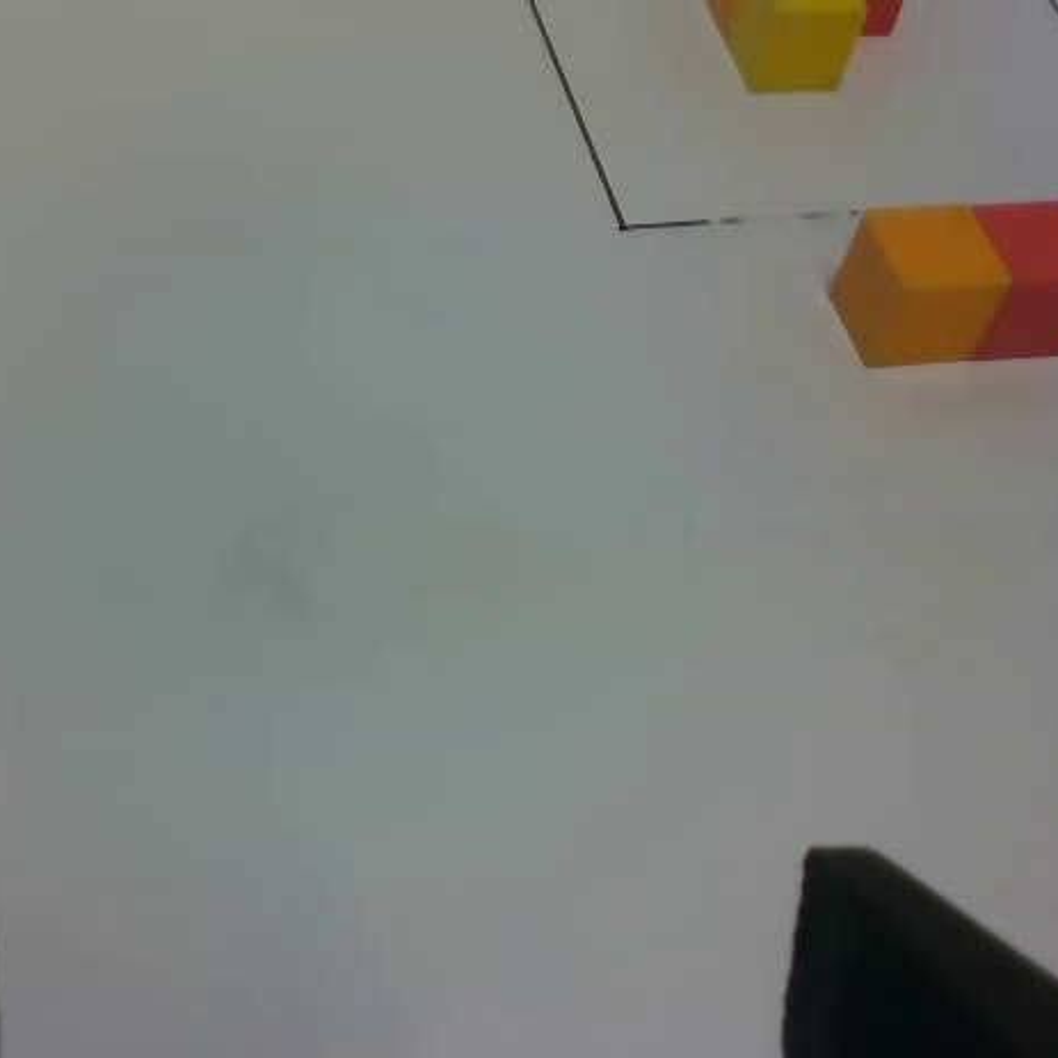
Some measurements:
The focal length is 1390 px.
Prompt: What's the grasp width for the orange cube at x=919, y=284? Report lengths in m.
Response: 0.062 m.

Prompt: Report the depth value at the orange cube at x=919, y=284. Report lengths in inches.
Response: 18.8 in.

